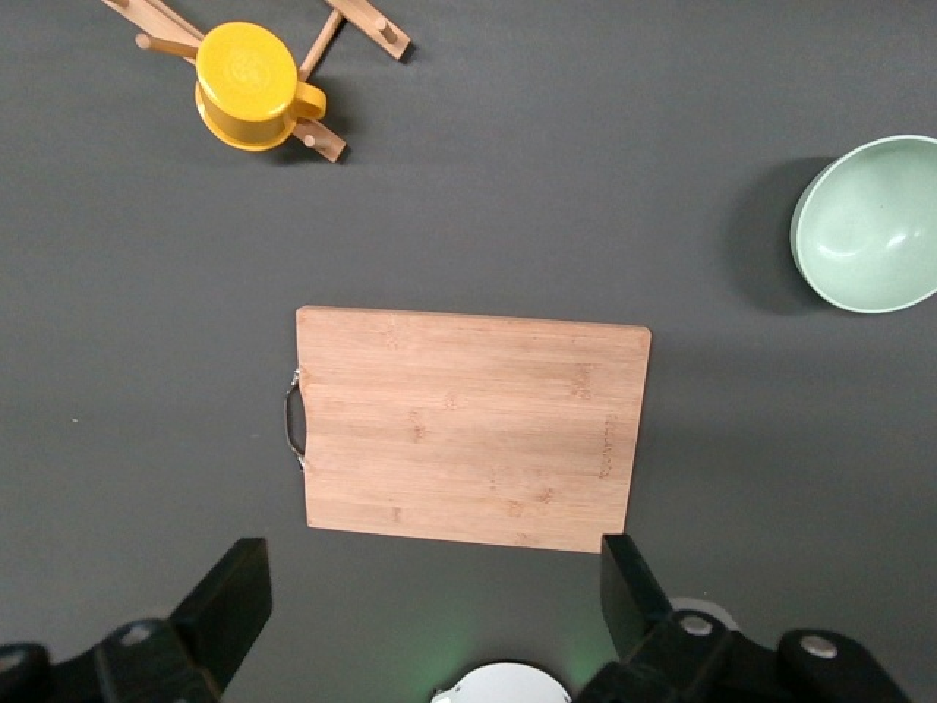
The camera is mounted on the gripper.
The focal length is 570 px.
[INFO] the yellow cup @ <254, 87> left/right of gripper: left
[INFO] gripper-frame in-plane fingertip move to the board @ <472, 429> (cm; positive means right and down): (+1, +4)
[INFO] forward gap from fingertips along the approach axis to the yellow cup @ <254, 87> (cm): 25
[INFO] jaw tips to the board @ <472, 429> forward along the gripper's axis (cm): 39
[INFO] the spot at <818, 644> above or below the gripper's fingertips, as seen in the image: below
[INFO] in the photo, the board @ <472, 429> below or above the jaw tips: above
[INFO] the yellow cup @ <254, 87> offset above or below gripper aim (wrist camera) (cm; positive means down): -23
